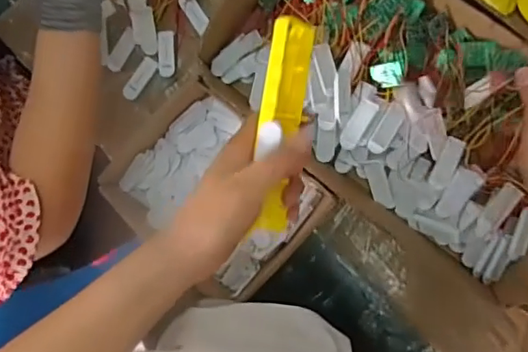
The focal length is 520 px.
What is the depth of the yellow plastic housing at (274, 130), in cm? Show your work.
Edges: (296, 18), (263, 229)
Physical span ≈ 16.5 cm
Span in pixels = √((296 - 263)² + (229 - 18)²) = 214 px
Distance = focal length × physical span / span in pixels = 520 × 16.5 / 214 = 40.1 cm
